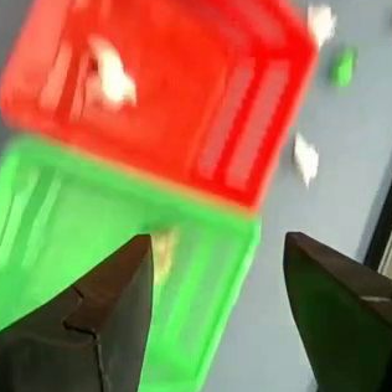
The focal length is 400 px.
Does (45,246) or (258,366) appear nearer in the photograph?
(45,246)

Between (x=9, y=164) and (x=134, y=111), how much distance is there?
0.103m

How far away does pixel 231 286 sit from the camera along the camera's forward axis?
24.2 centimetres

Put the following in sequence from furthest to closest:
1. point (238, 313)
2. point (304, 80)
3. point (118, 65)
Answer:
point (238, 313) → point (304, 80) → point (118, 65)

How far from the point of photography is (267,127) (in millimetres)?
245

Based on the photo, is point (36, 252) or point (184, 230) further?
point (184, 230)

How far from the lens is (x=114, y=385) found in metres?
0.068

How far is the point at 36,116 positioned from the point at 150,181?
6.0cm

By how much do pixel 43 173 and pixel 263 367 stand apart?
0.294m

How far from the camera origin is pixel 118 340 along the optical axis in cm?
6.9

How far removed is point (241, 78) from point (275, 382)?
1.013 ft

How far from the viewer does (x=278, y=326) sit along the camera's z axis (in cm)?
39.1

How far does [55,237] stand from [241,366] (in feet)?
0.757

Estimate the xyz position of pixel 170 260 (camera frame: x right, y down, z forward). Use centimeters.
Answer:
(-1.7, 4.1, 26.2)

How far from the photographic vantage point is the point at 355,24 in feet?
1.156

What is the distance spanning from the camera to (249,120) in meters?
0.254

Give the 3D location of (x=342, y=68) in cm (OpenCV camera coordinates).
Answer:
(12.2, -10.6, 33.9)

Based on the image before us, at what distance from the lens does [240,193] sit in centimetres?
24.2

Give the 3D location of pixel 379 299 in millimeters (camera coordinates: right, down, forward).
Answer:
(31, 18, 71)

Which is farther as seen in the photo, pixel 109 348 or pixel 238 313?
pixel 238 313

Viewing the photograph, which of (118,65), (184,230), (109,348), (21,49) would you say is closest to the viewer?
(109,348)

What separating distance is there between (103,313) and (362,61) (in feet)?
1.242

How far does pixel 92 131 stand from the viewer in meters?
0.219
